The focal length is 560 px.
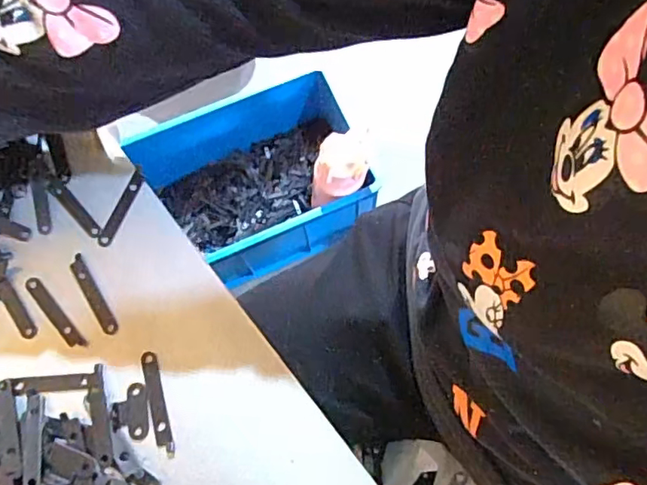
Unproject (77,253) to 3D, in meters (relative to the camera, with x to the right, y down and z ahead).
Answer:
(-0.147, 0.007, 0.332)

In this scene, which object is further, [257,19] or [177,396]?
[177,396]

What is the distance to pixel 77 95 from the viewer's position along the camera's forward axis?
283 millimetres

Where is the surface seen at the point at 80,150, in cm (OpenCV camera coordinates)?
(-15.4, -5.8, 35.1)

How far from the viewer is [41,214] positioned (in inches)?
13.46

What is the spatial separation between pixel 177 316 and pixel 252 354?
49 millimetres

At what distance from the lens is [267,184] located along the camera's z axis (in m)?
1.203

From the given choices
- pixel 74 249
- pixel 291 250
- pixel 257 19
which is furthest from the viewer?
pixel 291 250

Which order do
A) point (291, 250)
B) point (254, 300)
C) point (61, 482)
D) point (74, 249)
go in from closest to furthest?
point (61, 482) → point (74, 249) → point (254, 300) → point (291, 250)

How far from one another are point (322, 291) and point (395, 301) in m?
0.064

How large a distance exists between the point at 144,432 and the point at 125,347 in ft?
0.157

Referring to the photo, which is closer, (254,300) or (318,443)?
(318,443)

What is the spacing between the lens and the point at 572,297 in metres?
0.227

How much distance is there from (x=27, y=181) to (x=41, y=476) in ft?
0.578

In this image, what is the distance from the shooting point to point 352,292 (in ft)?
1.588

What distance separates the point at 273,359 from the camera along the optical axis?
0.303 metres

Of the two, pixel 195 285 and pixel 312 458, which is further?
pixel 195 285

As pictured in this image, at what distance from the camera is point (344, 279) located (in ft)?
1.621

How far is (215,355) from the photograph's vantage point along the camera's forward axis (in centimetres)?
30.6

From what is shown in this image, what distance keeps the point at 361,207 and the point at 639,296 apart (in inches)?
33.34

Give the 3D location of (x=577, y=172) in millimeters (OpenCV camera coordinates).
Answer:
(89, -25, 196)

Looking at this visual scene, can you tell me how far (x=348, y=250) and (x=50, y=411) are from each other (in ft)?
0.930

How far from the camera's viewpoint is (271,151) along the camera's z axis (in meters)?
1.227
